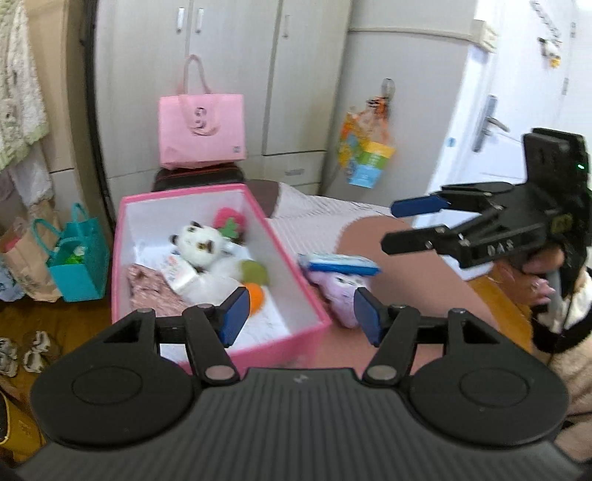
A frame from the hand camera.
Q: distance from camera to the pink tote?
A: 892 millimeters
Q: I need to know which of the white plush panda and the spot at pixel column 488, row 300 is farther from the camera.
A: the spot at pixel column 488, row 300
Q: I need the actual distance from the spot at pixel column 227, row 187 to the spot at pixel column 330, row 99, not the on-screen one.
A: 988 millimeters
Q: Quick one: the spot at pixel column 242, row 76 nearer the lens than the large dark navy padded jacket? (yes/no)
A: I can't spot any large dark navy padded jacket.
Q: Depth estimate for the pink floral cloth, please.
A: 320 millimeters
